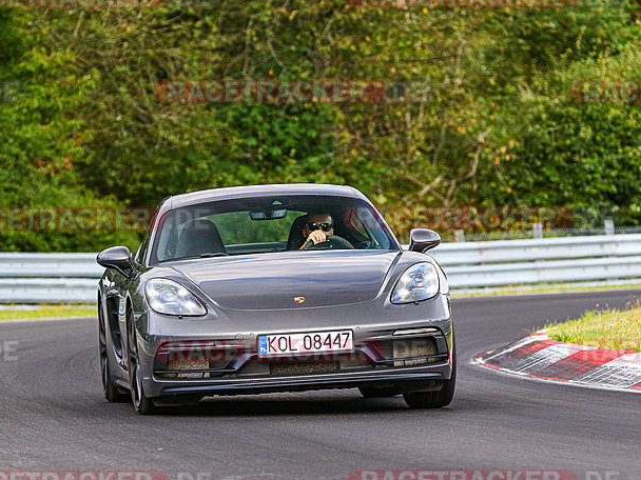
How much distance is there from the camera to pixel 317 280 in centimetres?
1683

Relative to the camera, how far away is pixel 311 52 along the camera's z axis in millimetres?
64758

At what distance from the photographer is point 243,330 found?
643 inches

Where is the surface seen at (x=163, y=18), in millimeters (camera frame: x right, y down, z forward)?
(-3601, -5105, 65597)

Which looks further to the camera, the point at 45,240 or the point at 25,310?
the point at 45,240

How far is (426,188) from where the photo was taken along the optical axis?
67159 mm

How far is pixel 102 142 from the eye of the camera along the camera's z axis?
65702mm

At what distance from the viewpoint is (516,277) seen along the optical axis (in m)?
50.6

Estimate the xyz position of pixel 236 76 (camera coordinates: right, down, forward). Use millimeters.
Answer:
(-1932, -3778, 65738)

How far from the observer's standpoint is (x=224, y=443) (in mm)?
14595

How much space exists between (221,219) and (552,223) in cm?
4740

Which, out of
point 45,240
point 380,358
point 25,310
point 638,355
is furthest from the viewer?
point 45,240

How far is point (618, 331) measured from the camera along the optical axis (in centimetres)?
2404

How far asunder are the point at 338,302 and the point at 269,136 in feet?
161

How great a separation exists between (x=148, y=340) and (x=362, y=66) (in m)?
48.1

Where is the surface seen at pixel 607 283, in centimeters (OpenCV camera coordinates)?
(517, 79, 5140)

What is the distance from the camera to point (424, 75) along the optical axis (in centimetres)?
6491

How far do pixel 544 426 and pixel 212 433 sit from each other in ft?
5.95

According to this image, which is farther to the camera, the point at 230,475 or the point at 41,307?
the point at 41,307

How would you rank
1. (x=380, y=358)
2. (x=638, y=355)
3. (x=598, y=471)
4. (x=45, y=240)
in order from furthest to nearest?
(x=45, y=240)
(x=638, y=355)
(x=380, y=358)
(x=598, y=471)

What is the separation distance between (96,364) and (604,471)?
15019 mm

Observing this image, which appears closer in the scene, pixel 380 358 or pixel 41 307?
pixel 380 358

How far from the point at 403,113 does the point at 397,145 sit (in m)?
0.87
